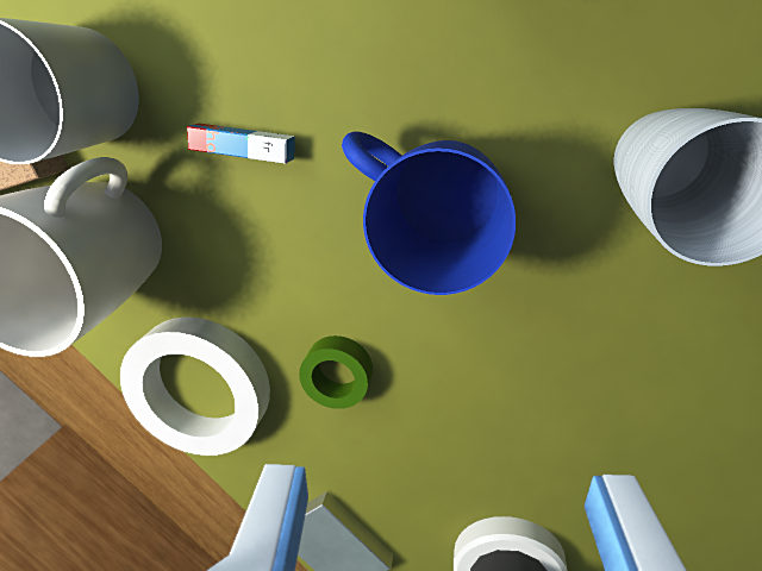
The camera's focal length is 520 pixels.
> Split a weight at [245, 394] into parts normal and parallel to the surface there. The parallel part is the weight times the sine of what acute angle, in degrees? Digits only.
0
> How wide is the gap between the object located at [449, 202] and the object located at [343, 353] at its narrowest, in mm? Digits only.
93
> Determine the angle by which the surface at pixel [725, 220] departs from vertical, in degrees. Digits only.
2
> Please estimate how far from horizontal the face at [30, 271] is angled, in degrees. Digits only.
84
